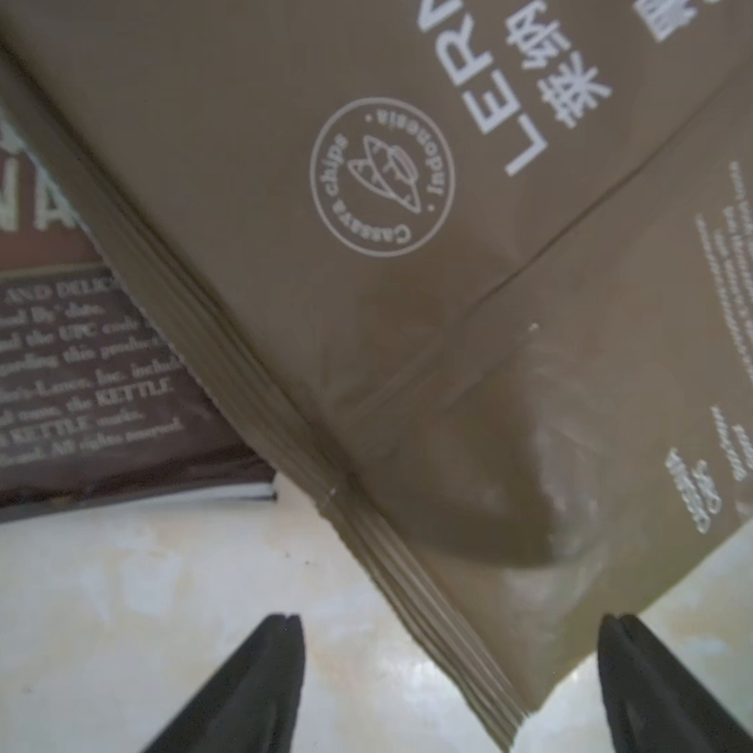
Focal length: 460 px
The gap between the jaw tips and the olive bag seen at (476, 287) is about 65 mm.
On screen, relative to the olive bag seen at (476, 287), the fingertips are lower.
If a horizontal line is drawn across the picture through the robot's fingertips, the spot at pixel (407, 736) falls below it.
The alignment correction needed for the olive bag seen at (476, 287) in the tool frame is 8 mm to the right and 58 mm up.
